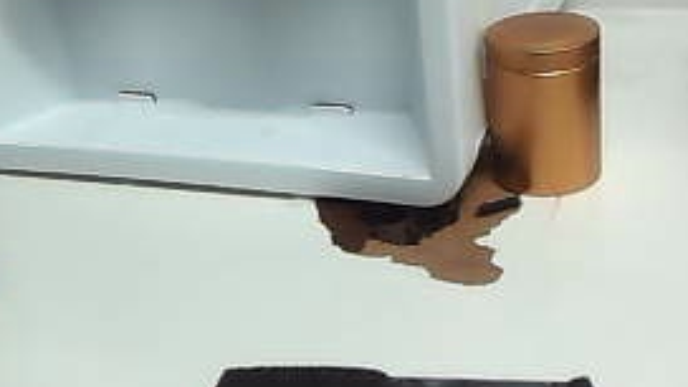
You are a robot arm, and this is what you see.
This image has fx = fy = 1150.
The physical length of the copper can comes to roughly 7.4 centimetres.
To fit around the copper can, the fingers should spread 4.4 centimetres.
